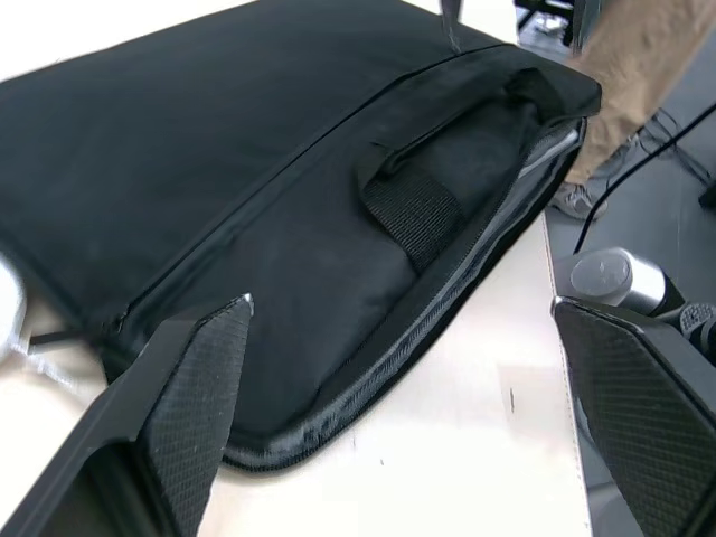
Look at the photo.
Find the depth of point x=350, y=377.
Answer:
About 16.5 cm
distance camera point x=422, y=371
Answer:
About 21.7 cm
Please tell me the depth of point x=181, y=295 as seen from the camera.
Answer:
About 16.5 cm
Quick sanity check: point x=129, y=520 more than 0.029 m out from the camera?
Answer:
Yes
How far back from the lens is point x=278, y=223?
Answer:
About 18.9 cm
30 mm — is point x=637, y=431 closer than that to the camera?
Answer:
No
